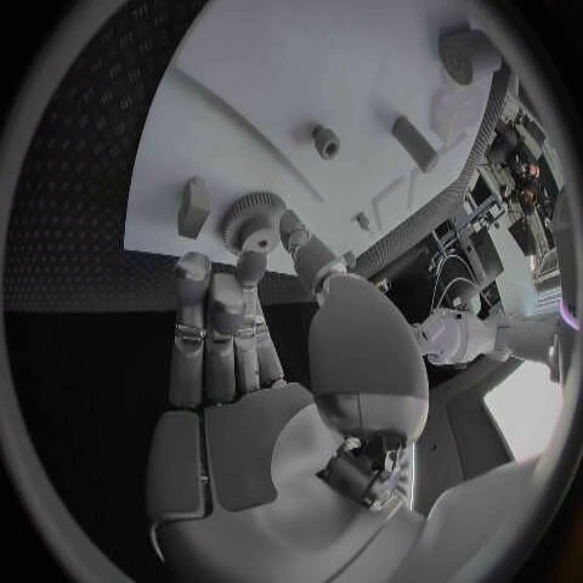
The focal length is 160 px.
- Which one is more distant from the lens: the surface at (366, 220) or the surface at (253, 182)? Answer in JSON.
- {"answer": "surface at (366, 220)"}
- Depth comparison between the surface at (159, 169) and the surface at (271, 242): which is farther? Answer in JSON.
- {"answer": "surface at (271, 242)"}
- Depth to the surface at (292, 137), please. (in inches) Answer in JSON.
- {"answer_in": 3.0}
- What's the camera depth reading for the surface at (403, 259)? (in inches) Answer in JSON.
- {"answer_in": 45.2}
